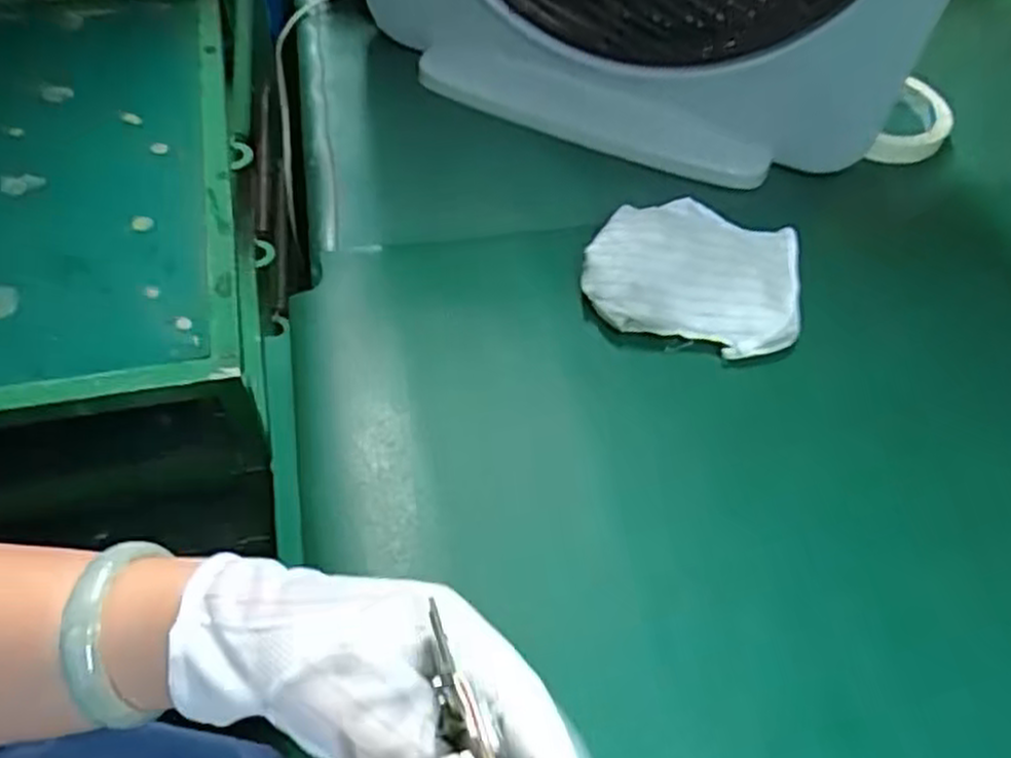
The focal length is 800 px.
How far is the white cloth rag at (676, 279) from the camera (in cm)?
46.6
